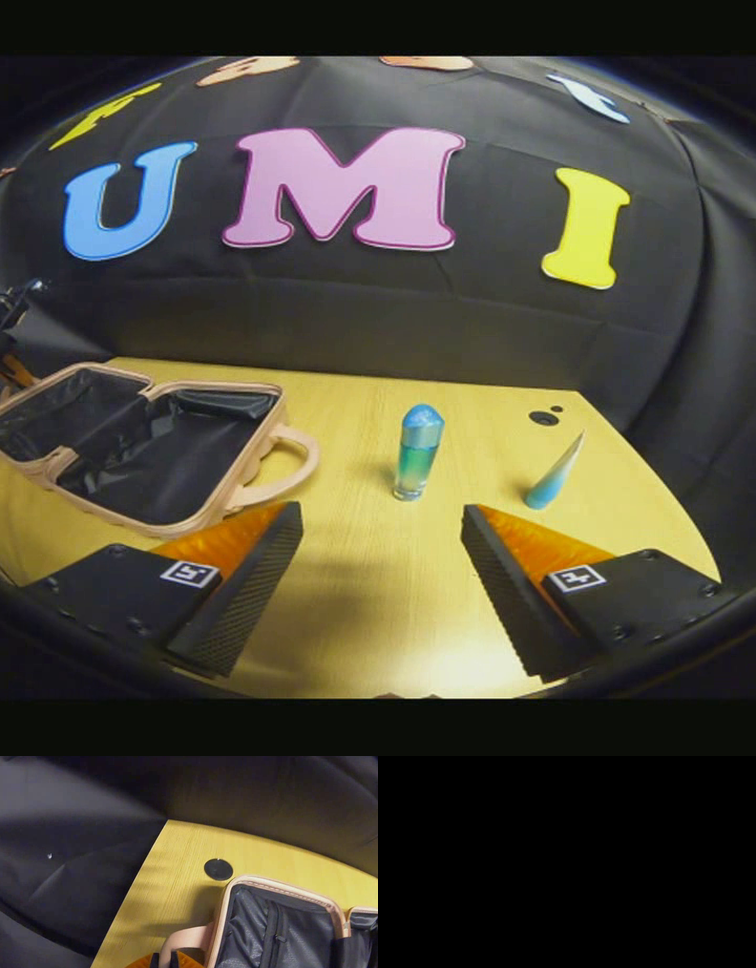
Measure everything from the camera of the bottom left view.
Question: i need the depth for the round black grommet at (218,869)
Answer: Estimated at 28.4 centimeters.

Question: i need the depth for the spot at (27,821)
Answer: Estimated at 19.2 centimeters.

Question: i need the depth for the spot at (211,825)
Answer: Estimated at 35.6 centimeters.

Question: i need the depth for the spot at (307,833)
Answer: Estimated at 28.6 centimeters.

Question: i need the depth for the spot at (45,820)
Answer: Estimated at 21.7 centimeters.

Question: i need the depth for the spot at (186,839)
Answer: Estimated at 32.7 centimeters.

